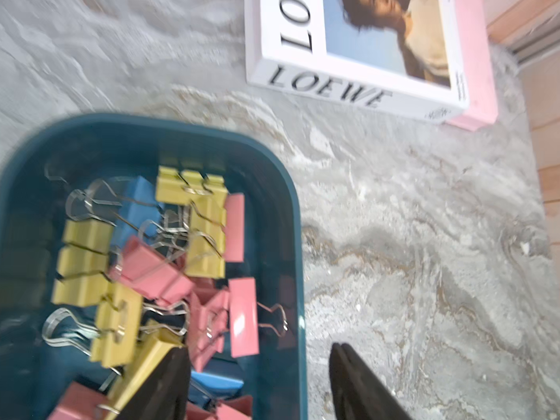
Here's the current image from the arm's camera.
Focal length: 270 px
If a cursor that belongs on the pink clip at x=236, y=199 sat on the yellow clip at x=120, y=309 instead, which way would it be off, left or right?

Left.

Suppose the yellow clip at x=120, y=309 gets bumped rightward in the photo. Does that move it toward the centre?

Yes.

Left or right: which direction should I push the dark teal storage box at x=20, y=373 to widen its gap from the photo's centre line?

Left.

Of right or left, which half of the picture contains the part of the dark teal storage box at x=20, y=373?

Left.

